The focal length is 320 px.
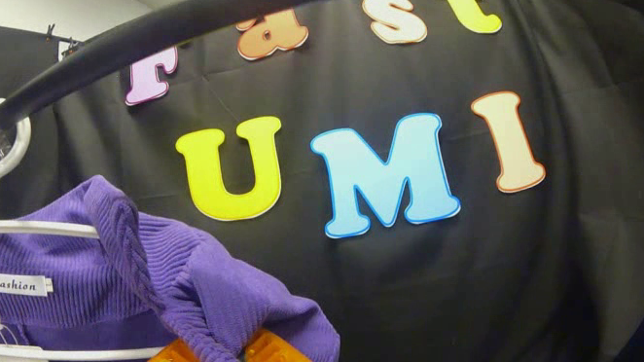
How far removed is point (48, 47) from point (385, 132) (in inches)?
58.79

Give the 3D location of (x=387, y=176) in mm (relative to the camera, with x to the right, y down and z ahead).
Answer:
(176, -12, 816)

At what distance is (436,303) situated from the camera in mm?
759

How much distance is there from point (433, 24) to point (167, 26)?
3.295 ft

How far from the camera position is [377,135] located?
2.753ft

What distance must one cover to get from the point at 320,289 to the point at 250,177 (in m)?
0.41

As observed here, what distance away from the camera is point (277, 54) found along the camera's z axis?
0.90m

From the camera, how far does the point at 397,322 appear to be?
759 millimetres

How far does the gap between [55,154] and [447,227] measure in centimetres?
134.1

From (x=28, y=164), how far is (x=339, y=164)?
3.496ft

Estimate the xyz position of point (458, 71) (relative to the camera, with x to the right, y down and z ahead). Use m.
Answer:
(0.436, -0.354, 0.833)

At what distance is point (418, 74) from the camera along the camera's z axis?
33.30 inches

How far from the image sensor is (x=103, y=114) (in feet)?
2.95

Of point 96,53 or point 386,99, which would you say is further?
point 386,99

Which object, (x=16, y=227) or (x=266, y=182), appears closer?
(x=16, y=227)

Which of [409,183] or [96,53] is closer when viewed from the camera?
[96,53]

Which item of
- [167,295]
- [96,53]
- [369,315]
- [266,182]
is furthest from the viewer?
[266,182]

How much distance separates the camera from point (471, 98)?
82.1cm

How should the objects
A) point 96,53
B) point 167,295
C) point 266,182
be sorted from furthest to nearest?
1. point 266,182
2. point 167,295
3. point 96,53

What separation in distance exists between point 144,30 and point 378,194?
0.76 meters

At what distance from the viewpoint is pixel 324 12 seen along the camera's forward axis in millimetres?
894

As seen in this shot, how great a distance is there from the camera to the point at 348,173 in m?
0.83

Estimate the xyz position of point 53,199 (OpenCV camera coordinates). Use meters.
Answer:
(-0.924, 0.081, 0.790)
